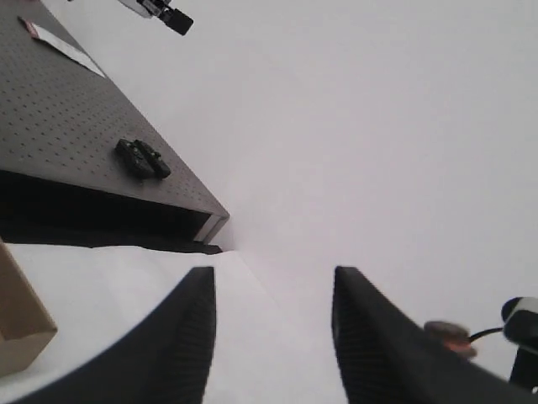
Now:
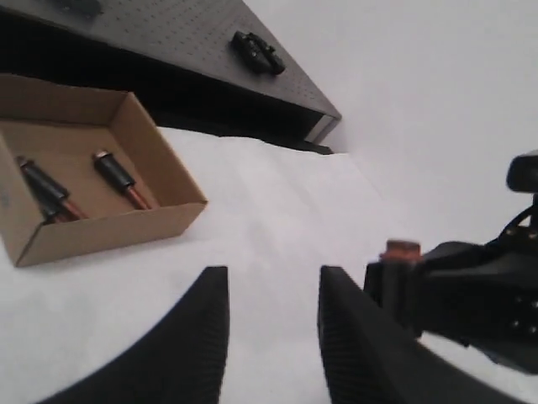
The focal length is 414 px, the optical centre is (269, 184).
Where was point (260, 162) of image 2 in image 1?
[137, 270]
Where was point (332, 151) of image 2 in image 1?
[221, 249]
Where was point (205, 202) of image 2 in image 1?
[55, 329]
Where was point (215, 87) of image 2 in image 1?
[91, 197]
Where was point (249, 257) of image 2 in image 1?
hidden
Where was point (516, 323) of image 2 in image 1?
moved
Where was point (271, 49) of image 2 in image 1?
[157, 154]
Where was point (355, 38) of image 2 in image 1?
[239, 144]
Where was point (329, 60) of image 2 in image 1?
[216, 163]
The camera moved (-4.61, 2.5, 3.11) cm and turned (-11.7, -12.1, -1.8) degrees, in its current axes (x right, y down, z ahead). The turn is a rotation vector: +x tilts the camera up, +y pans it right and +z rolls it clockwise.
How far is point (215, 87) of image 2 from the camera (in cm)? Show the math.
Match in image 1: (91, 197)
Lens distortion: small
Without the rotation = (91, 197) rotated by (11.7, 12.1, 1.8) degrees = (187, 109)
Disparity in x = 187 − 215 = -28 px
Pixels from centre = 187 − 269 = -82 px
Depth = (focal length × move right − pixels from centre × move ahead) ÷ disparity = (414 × (-4.61) − (-82) × 3.11) ÷ (-28) = (-1908.54 − (-255.02)) ÷ (-28) = -1653.52 ÷ (-28) = 59.1 cm
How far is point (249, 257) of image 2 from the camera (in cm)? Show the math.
Match in image 1: hidden, so can't triangulate
Depth ≈ 43.7 cm
